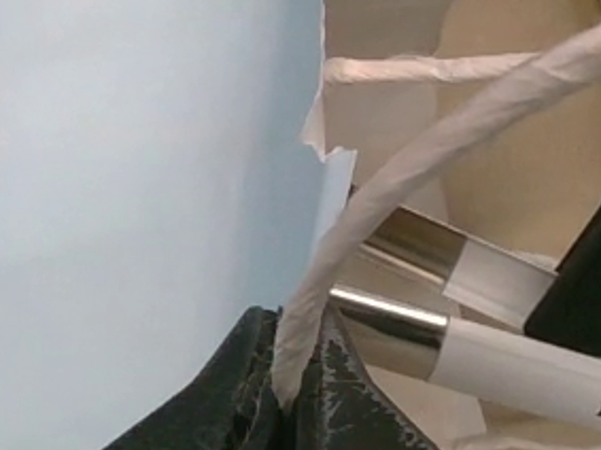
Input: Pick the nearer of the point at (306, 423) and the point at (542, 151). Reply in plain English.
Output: It's the point at (306, 423).
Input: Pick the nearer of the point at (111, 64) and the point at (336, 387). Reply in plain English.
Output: It's the point at (336, 387).
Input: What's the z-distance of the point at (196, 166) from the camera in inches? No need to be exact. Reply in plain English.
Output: Looks like 13 inches.
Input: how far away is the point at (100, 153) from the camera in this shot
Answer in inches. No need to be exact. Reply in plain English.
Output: Approximately 12 inches.
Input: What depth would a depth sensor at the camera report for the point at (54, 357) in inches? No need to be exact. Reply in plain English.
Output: I'd estimate 11 inches.
